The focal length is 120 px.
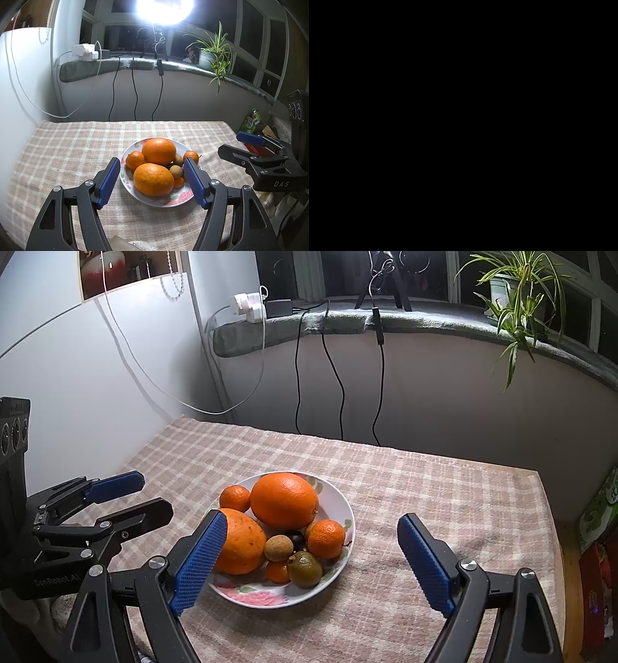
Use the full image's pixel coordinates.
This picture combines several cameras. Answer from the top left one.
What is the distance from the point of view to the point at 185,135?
0.38 metres

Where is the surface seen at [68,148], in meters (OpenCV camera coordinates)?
(-0.234, 0.056, 0.271)

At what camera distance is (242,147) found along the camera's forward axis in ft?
1.16

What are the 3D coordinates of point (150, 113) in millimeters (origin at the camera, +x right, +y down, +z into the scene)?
(-10, -69, 550)

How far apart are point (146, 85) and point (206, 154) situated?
0.35 meters

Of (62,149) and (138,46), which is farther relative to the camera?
(138,46)

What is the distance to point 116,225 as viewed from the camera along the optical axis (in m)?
0.15

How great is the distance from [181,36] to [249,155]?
128.5cm

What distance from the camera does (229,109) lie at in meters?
0.61

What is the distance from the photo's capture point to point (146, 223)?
0.536ft

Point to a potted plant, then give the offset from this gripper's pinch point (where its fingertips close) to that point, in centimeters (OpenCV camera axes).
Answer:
(212, 56), offset (29.1, -38.1, 31.1)

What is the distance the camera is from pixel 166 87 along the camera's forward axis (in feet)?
1.60

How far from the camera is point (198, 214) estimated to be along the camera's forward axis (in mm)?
180

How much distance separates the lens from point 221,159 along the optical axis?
30.4cm

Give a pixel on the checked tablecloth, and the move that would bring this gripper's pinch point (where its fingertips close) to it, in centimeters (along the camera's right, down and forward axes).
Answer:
(67, 154), offset (-22.5, 3.6, 12.4)

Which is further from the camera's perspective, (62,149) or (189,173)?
(62,149)

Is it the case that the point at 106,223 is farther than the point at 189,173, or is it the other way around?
the point at 106,223

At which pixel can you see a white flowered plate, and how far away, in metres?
(178,200), 0.184 metres

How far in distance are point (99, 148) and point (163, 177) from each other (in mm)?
199

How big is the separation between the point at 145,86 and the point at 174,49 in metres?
0.87
